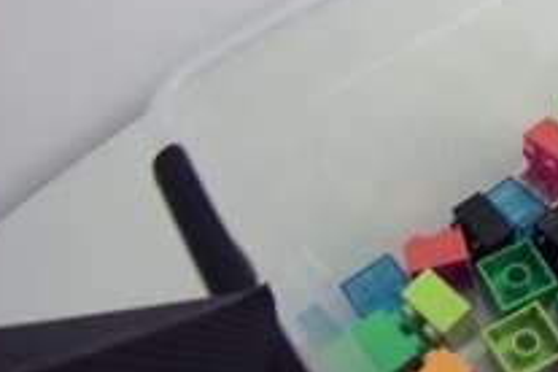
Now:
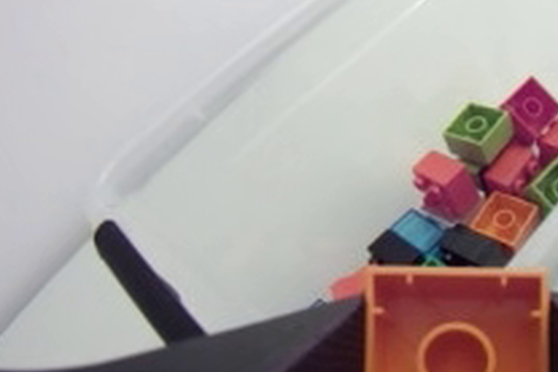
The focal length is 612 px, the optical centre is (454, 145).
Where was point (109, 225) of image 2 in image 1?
[174, 148]
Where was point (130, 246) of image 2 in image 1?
[195, 187]
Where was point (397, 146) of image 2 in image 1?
[507, 100]
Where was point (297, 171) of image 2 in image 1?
[399, 113]
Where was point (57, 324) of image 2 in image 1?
[83, 208]
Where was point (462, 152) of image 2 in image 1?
out of view
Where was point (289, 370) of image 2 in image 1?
on the gripper
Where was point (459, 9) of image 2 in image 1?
out of view
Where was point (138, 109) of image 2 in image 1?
out of view
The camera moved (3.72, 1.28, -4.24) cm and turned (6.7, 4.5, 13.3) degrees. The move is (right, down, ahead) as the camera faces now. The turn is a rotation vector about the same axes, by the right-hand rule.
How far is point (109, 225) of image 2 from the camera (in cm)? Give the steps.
Same point in image 1: (174, 148)
Lens distortion: too large to triangulate
Depth by eye ≈ 20.7 cm
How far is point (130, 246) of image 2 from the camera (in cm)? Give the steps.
Same point in image 1: (195, 187)
Lens distortion: too large to triangulate
Depth by eye ≈ 19.9 cm
